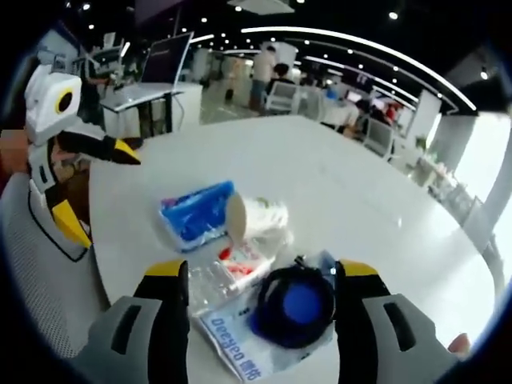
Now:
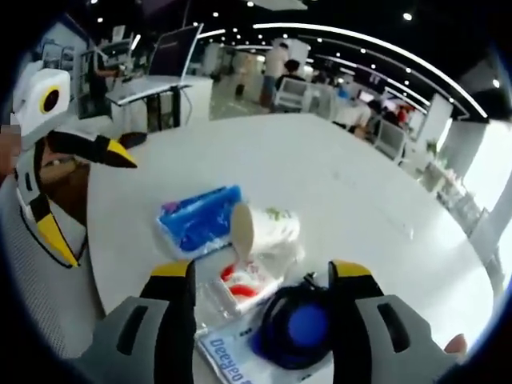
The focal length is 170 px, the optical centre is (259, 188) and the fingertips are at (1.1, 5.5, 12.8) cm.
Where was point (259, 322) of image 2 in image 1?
[255, 302]
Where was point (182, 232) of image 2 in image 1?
[181, 224]
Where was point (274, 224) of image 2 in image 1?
[265, 212]
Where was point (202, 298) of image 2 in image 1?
[201, 281]
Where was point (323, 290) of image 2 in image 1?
[313, 270]
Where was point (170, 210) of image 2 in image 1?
[169, 205]
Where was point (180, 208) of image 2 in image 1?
[179, 202]
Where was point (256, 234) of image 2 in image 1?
[248, 221]
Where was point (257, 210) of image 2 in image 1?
[248, 199]
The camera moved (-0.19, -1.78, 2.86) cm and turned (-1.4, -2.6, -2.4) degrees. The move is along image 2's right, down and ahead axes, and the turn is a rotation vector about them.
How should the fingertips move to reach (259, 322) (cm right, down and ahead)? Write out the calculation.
Match in image 1: (255, 302)
Lens distortion: too large to triangulate
Estimated depth ≈ 15.4 cm
Right of the camera ≈ 0.0 cm
Down from the camera ≈ 15.6 cm
Offset = (right, down, depth) - fingertips = (0.0, 15.6, 15.4) - (1.1, 5.5, 12.8) = (-1.1, 10.1, 2.6) cm
Would closing now pinch that exact spot? no
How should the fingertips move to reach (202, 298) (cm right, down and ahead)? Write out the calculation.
Match in image 1: (201, 281)
Lens distortion: too large to triangulate
Estimated depth ≈ 13.9 cm
Right of the camera ≈ -5.8 cm
Down from the camera ≈ 11.2 cm
Offset = (right, down, depth) - fingertips = (-5.8, 11.2, 13.9) - (1.1, 5.5, 12.8) = (-6.9, 5.7, 1.1) cm
Would closing now pinch that exact spot? no
